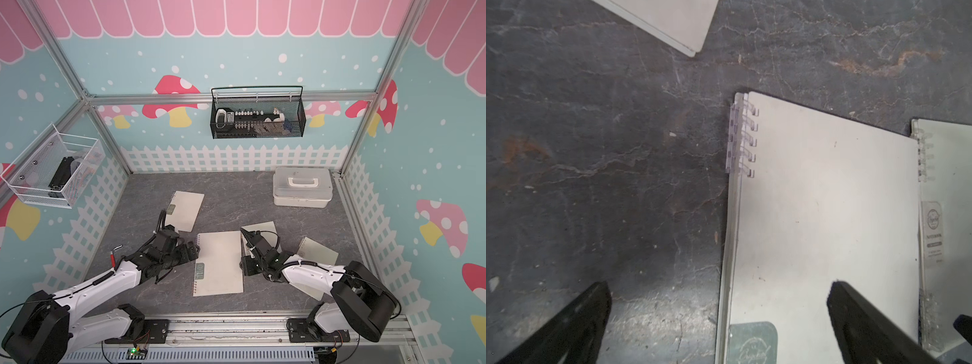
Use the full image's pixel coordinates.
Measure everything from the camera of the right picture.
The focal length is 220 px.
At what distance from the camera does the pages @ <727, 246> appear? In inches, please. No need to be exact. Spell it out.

six inches

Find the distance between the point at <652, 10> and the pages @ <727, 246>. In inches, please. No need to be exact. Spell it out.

six inches

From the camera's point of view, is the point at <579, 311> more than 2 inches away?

yes

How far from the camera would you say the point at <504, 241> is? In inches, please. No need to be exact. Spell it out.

four inches

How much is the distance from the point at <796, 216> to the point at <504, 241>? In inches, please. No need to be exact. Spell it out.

six inches

